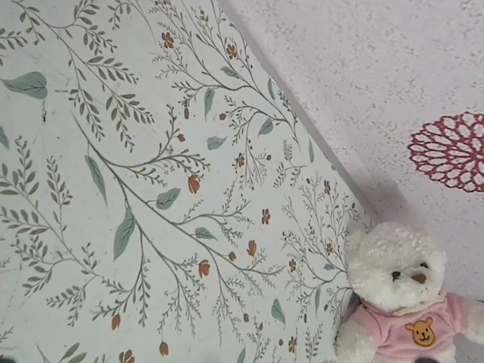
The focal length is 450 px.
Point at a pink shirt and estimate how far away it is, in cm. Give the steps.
Location: (414, 335)
Edges: (368, 332), (465, 323)
Apparent size = sqrt((465 - 368)**2 + (332 - 323)**2) = 97 px
True size ~ 13.4 cm
Depth = focal length * true size / apparent size = 450 * 13.4 / 97 = 62.2 cm
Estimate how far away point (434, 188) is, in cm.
67.5
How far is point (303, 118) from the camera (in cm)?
59.8
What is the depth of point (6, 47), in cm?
31.3
